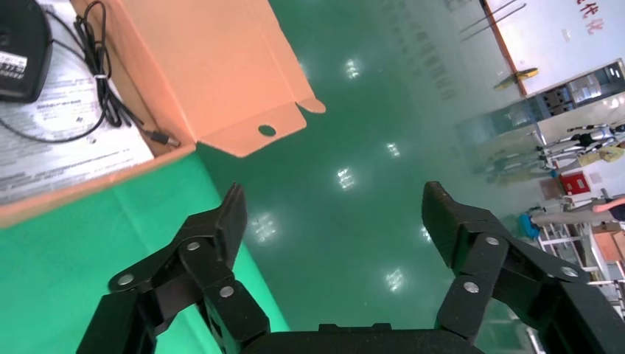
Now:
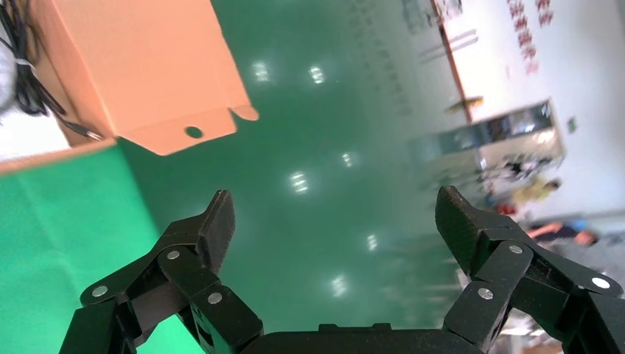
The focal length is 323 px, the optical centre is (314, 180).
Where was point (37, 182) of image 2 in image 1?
[130, 194]
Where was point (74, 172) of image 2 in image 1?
[159, 182]
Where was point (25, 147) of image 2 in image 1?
[116, 161]
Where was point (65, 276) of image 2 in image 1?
hidden
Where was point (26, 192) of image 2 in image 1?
[122, 205]
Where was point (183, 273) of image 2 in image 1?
on the gripper
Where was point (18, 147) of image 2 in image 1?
[111, 161]
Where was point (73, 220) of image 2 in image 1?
[163, 228]
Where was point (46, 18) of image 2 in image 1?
[121, 35]
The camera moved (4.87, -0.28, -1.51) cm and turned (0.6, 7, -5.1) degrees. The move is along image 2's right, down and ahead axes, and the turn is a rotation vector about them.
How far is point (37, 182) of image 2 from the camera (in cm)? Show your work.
Match in image 1: (130, 194)
Lens distortion: small
With the camera's turn undone = (130, 194) rotated by (-0.6, -7, 5.1) degrees = (73, 179)
Shift in x = 73 − 37 = 36 px
Pixels from centre = 73 − 314 = -241 px
Depth = (focal length × move right − pixels from centre × move ahead) ÷ shift = (323 × 4.87 − (-241) × (-1.51)) ÷ 36 = (1573.01 − 363.91) ÷ 36 = 1209.1 ÷ 36 = 33.6 cm
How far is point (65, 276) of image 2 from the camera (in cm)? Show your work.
Match in image 1: hidden, so can't triangulate
Estimated depth ≈ 32.6 cm
